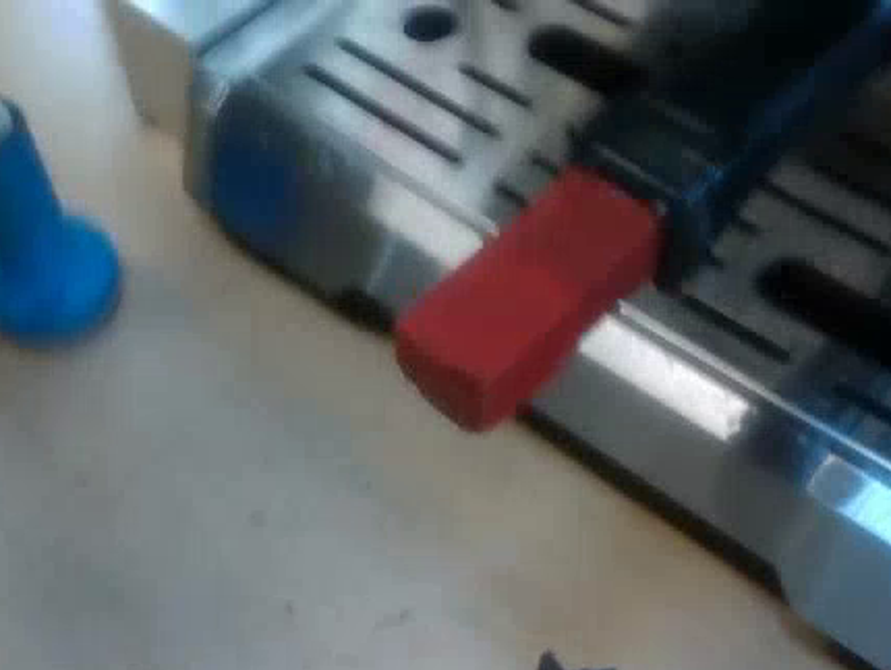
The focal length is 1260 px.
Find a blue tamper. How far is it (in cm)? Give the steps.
Location: (27, 239)
Edges: (14, 103), (55, 344)
Span in pixels = sqrt((55 - 14)^2 + (344 - 103)^2) = 244 px
Actual span ≈ 7.5 cm
Depth = focal length * actual span / span in pixels = 1260 * 7.5 / 244 = 38.7 cm
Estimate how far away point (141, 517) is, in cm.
37.3
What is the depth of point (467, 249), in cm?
35.5
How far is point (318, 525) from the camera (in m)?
0.365
